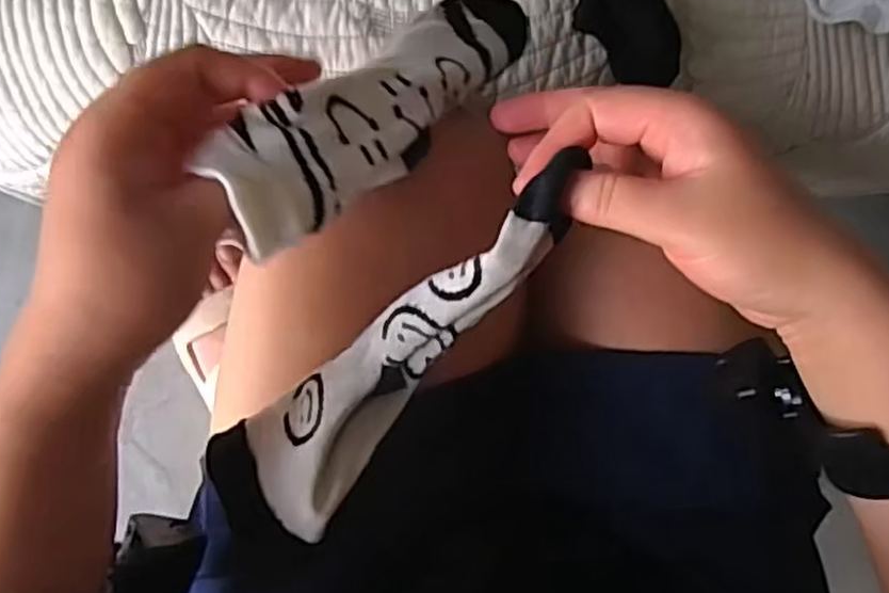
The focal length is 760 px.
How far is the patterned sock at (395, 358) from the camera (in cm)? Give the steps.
Endpoints: (579, 149), (280, 525)
True size: about 20.7 cm
Size in the image = sqrt((579 - 280)^2 + (525 - 149)^2) = 480 px
Distance = focal length * true size / size in the image = 760 * 20.7 / 480 = 32.8 cm
